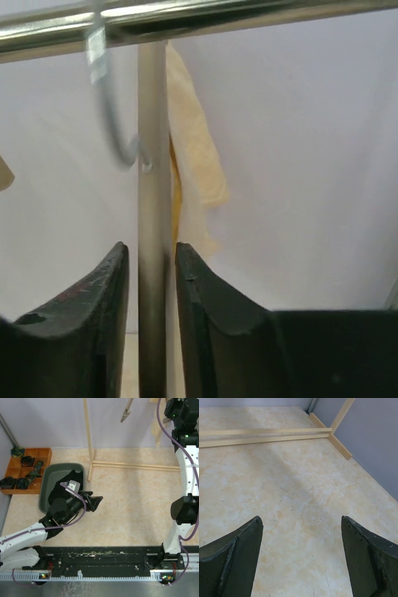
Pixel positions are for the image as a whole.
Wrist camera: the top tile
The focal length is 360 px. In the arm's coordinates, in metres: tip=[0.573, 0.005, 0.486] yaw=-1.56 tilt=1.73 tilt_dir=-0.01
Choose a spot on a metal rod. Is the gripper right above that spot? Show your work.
Metal rod: pixel (151, 124)
Where the gripper would land: (156, 250)
Offset right in the picture ≈ 0.006 m
Offset up in the picture ≈ 0.023 m
Picture right, in the arm's axes = (cos(yaw), sin(yaw)) = (cos(-1.56), sin(-1.56)) = (0.011, -1.000)
Picture up, in the arm's axes = (-sin(yaw), cos(yaw)) = (1.000, 0.011)
Move = offset right × picture right + offset up × picture up = 0.006 × (0.011, -1.000) + 0.023 × (1.000, 0.011) = (0.023, -0.006) m
Goal = tip + move = (0.573, 0.005) + (0.023, -0.006) = (0.596, -0.001) m
Distance to move = √(0.023² + (-0.006)²) = 0.024 m
Lined up (within 0.02 m)? 0.024 ≥ 0.02, so no
